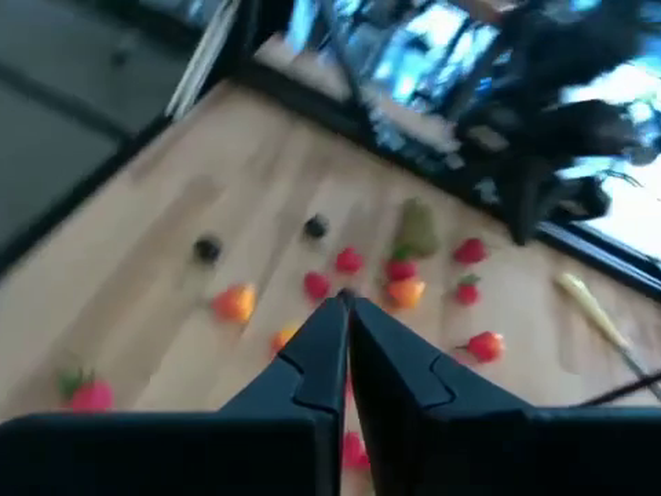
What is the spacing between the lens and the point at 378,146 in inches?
24.42

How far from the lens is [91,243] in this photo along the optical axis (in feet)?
1.257

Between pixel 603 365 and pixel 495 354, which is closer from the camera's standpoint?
pixel 495 354

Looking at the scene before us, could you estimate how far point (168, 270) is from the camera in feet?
1.295

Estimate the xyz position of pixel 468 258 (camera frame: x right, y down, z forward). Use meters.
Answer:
(0.165, 0.012, 0.542)

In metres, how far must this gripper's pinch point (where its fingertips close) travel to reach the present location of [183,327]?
0.292

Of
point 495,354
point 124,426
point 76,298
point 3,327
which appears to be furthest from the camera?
point 495,354

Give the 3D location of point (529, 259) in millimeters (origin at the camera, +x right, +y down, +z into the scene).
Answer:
(264, 15, 606)

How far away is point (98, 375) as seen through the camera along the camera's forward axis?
0.319m

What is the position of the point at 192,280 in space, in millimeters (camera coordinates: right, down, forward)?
(-125, 29, 398)

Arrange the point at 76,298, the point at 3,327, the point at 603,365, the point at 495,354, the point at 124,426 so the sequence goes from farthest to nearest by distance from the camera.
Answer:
the point at 603,365, the point at 495,354, the point at 76,298, the point at 3,327, the point at 124,426

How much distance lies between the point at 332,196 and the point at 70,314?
30.9cm

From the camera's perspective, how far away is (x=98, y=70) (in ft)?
1.754

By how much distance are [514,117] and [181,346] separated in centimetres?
37.4

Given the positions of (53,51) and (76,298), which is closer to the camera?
(76,298)

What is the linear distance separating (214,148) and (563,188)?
1.232 ft

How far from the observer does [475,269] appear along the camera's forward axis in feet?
1.813

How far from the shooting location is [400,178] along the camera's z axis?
614 mm

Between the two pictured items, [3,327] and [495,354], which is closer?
[3,327]

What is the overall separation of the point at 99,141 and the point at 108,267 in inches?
6.52

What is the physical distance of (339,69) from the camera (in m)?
0.561

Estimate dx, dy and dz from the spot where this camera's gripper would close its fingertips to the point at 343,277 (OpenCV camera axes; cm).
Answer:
(0.8, 1.2, 35.6)

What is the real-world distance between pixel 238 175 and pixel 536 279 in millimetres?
396

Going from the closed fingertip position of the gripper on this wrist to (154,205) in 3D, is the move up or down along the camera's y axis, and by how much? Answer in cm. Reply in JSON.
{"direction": "up", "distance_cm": 6.0}

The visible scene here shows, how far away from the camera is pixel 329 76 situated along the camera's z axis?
27.41 inches

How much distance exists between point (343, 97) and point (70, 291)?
462 millimetres

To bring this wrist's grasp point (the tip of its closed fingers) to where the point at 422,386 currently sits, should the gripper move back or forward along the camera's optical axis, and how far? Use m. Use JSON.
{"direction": "back", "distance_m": 0.043}
